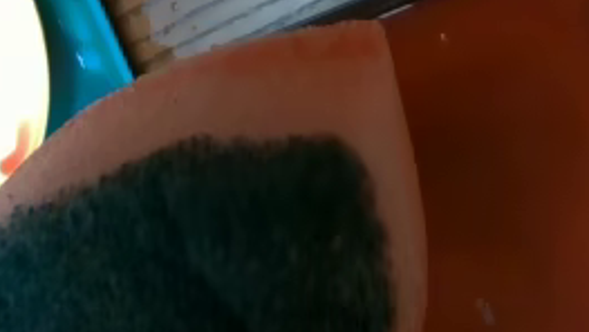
Query: From this vantage point, how far off is the spot at (x=30, y=12)?
(1) 291 mm
(2) 481 mm
(3) 176 mm
Result: (1) 291 mm
Query: What's the range from the camera to the spot at (x=419, y=90)?
(1) 461 mm
(2) 297 mm
Result: (2) 297 mm
Query: what depth is the spot at (x=561, y=70) at
(1) 599 mm
(2) 2566 mm
(3) 290 mm
(4) 1240 mm
Result: (3) 290 mm
Query: Depth of the spot at (x=471, y=178) from the viewer?
(1) 607 mm
(2) 301 mm
Result: (2) 301 mm
Query: Work out how far the spot at (x=569, y=214) is from the camera's viewpoint.
(1) 423 mm
(2) 213 mm
(3) 300 mm
(4) 151 mm
Result: (3) 300 mm
Query: Measure the spot at (x=25, y=3) to the spot at (x=561, y=70), straight line.
(1) 214 mm
(2) 48 mm
(3) 101 mm
Result: (1) 214 mm
Query: Depth reading at the spot at (x=25, y=3)?
(1) 64 mm
(2) 291 mm
(3) 137 mm
Result: (2) 291 mm
Query: I'd like to know the distance between the spot at (x=471, y=178) and the spot at (x=500, y=12).
(1) 38 mm
(2) 202 mm
(3) 116 mm
(4) 66 mm
Result: (4) 66 mm
